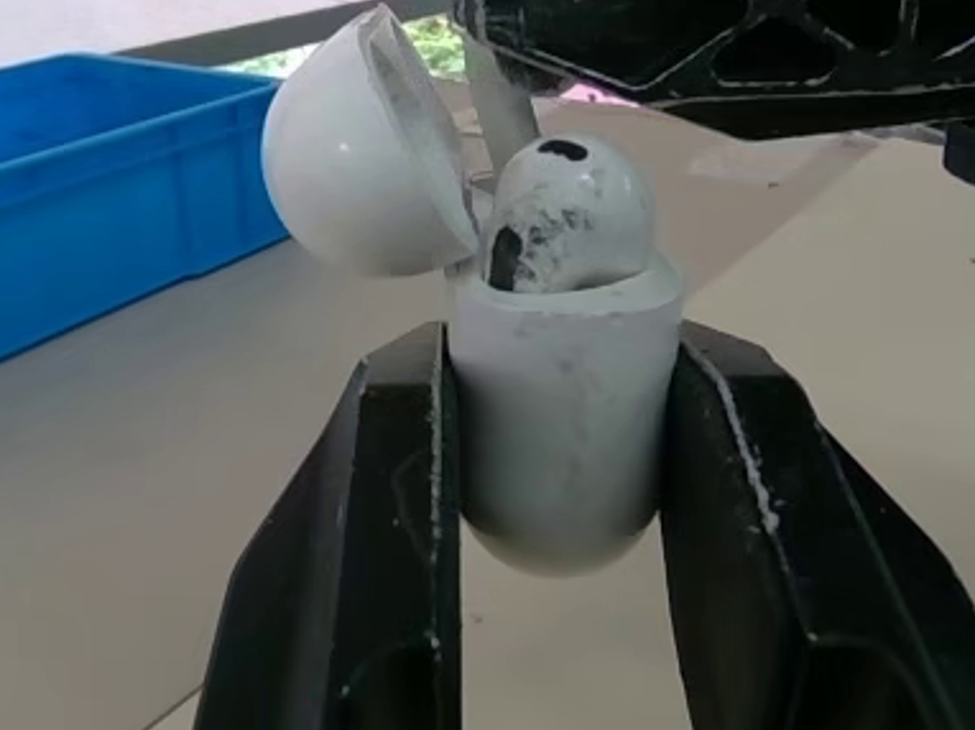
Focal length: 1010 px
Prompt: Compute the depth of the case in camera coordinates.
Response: 7.9 centimeters

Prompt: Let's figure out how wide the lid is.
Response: 1.6 centimeters

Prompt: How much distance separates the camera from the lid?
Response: 7.9 centimeters

